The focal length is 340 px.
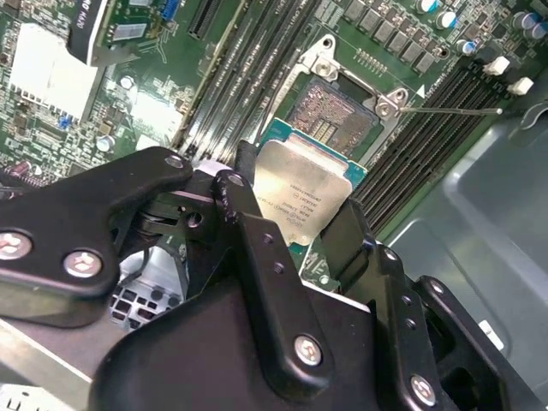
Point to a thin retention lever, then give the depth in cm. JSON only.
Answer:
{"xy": [462, 110], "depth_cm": 21.1}

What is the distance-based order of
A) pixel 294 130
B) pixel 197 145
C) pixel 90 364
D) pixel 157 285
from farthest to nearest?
pixel 157 285 > pixel 197 145 > pixel 294 130 > pixel 90 364

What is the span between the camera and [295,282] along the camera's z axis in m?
0.076

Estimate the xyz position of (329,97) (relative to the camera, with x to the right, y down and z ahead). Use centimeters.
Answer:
(3.5, -6.7, 21.2)

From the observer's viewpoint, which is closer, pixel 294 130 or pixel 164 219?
pixel 164 219

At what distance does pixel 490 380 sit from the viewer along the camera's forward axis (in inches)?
3.38

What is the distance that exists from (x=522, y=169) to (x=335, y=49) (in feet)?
0.419

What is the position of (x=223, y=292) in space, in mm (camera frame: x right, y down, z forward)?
(-11, 19, 73)

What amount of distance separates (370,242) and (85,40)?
0.140 meters

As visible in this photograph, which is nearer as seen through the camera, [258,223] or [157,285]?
[258,223]

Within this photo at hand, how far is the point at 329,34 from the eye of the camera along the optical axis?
0.645 ft

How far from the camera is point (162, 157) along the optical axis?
0.335ft

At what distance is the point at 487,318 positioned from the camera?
6.41 inches

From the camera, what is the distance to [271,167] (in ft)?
0.452

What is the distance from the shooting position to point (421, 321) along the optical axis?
8.9cm

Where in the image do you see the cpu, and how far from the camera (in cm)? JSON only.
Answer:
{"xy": [301, 193], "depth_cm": 14.3}

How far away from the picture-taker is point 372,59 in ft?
0.666

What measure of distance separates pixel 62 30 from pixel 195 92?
3.29 inches

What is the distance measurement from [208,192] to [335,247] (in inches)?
2.38
